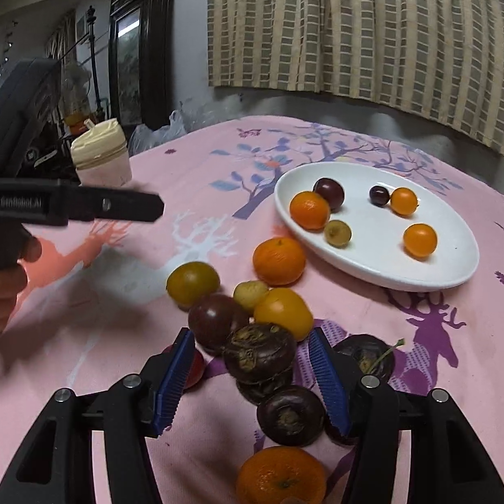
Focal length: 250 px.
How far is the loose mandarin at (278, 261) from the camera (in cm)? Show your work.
Real size ≈ 4.5 cm
Endpoints: (252, 261), (306, 261)
Size in pixels = 306 - 252 = 54 px
Depth = focal length × real size / size in pixels = 250 × 4.5 / 54 = 20.8 cm
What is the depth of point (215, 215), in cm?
29.2
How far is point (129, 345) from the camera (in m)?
0.171
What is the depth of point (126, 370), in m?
0.156
